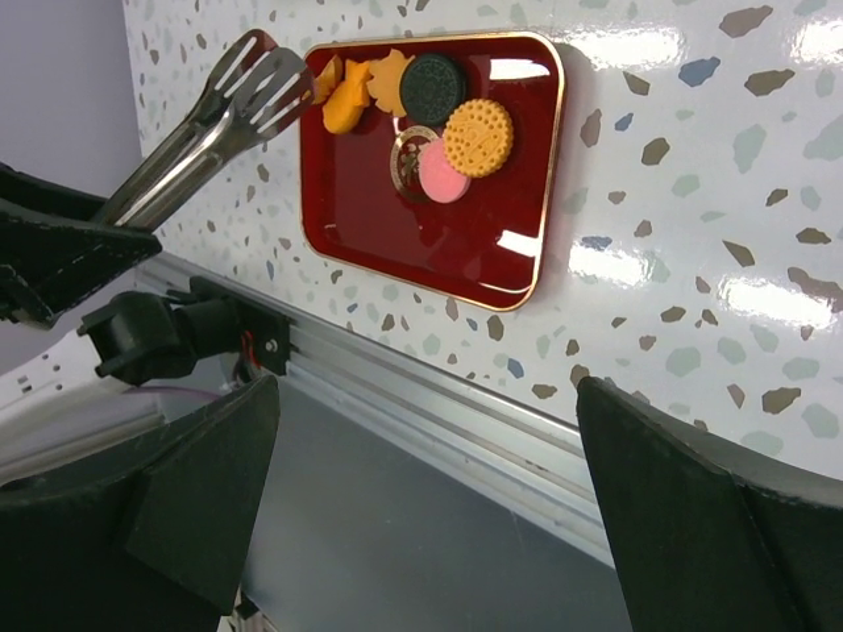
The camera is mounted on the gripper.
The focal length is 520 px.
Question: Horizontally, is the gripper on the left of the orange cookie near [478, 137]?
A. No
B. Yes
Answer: B

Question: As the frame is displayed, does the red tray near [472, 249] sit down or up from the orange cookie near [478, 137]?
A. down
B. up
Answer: A

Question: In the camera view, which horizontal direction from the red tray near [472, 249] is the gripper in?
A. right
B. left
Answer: B

